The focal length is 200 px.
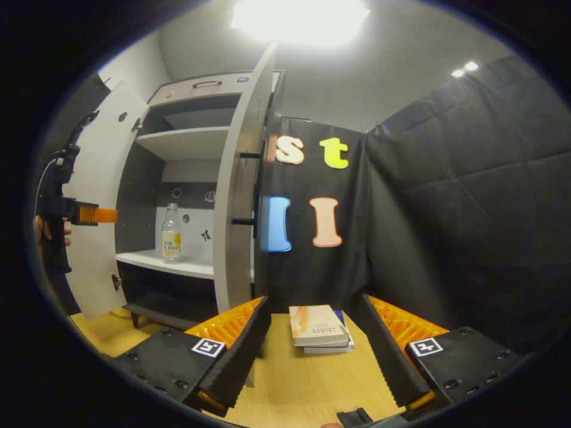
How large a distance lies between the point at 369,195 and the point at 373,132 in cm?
53.1

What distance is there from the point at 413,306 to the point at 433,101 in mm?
1190

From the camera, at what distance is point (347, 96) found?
3.683ft

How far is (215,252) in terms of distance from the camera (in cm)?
21.5

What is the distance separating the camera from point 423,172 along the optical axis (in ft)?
2.238

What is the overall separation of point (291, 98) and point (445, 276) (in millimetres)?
1544

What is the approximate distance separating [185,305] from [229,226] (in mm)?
623

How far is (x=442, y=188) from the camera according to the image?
57.9cm

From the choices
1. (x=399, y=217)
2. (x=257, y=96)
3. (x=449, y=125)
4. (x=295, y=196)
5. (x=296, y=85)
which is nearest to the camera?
(x=257, y=96)

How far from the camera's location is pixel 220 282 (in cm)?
21.1

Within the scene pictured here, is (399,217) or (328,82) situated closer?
(399,217)

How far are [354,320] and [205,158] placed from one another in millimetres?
1276

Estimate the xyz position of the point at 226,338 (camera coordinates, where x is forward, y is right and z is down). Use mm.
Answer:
(83, -38, 80)

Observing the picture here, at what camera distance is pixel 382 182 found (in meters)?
0.972

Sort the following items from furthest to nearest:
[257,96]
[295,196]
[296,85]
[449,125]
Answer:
1. [296,85]
2. [295,196]
3. [449,125]
4. [257,96]

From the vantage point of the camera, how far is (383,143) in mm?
983

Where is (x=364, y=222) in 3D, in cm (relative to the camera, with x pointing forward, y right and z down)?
(103.5, 46.3, 5.3)

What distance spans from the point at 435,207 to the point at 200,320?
3.424 ft

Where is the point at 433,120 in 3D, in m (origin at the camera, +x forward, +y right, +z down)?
(0.603, 0.700, -0.545)

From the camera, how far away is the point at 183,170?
0.788 m

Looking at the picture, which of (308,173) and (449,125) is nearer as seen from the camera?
(449,125)

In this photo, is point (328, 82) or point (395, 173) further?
point (328, 82)

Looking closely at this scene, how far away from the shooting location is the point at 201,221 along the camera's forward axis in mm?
789
